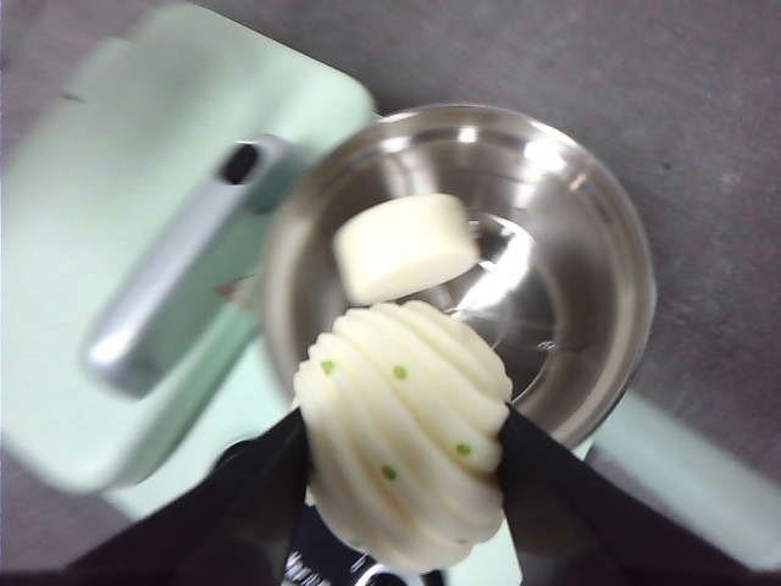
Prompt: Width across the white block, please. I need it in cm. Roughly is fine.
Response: 4cm

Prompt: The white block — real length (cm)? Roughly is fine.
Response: 6cm

